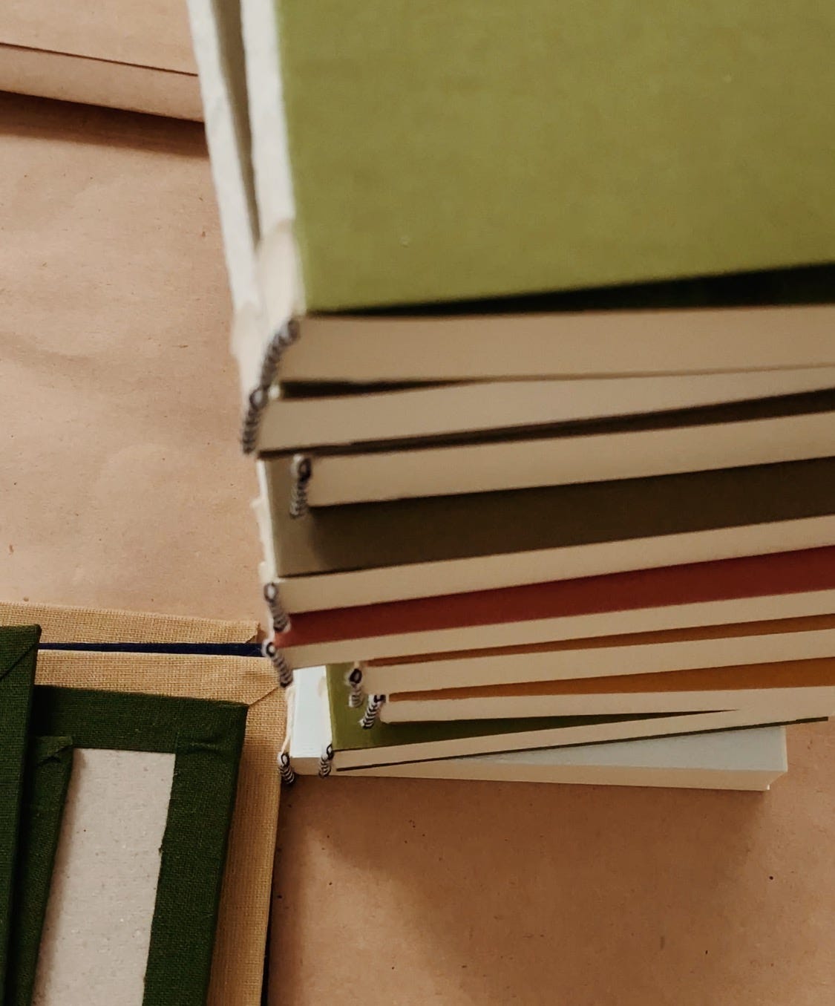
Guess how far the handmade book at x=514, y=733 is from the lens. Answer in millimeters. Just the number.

413

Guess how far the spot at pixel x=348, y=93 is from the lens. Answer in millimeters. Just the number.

252

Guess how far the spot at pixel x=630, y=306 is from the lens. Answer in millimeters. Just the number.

254

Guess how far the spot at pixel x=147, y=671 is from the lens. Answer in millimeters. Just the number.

469

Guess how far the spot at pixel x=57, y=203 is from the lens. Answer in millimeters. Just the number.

531

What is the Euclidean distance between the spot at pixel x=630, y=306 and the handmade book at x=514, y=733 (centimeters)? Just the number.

19.0

